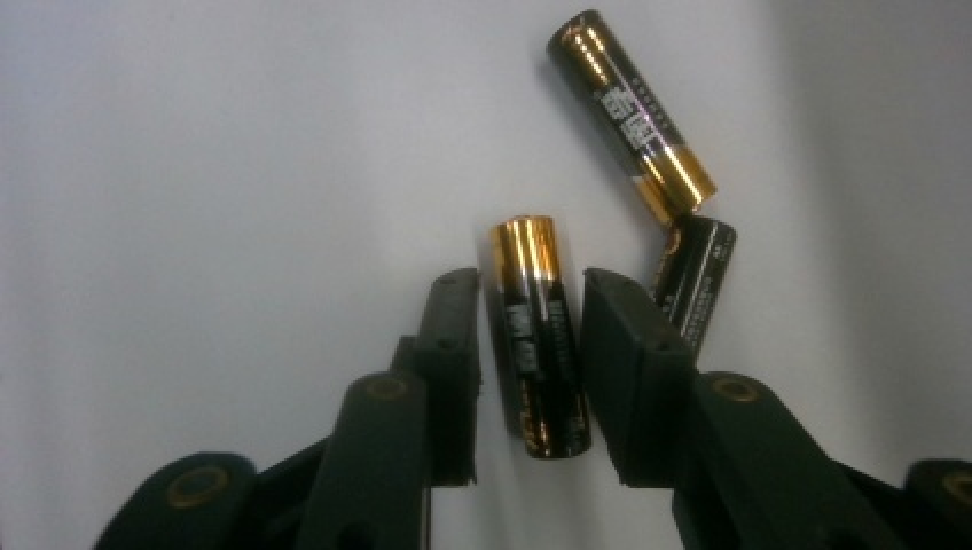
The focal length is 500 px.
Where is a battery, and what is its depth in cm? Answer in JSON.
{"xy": [539, 338], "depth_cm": 9.6}
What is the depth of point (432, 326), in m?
0.076
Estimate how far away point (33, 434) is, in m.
0.103
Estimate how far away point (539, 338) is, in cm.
9.6
